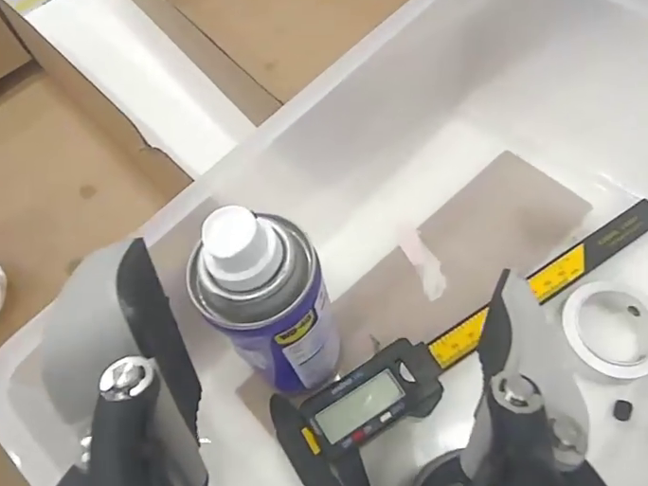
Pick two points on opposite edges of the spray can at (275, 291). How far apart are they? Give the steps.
Physical span ≈ 4.1 cm
Opposite edges: (229, 337), (316, 252)
Span in pixels = √((316 − 229)² + (337 − 252)²) = 122 px
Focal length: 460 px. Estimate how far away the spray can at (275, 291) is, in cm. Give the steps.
Depth = focal length × physical span / span in pixels = 460 × 4.1 / 122 = 15.5 cm
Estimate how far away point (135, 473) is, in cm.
7.6
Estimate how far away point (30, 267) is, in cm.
27.4
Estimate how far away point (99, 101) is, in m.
0.27
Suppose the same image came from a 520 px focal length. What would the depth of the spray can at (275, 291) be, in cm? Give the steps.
Depth = focal length × physical span / span in pixels = 520 × 4.1 / 122 = 17.5 cm
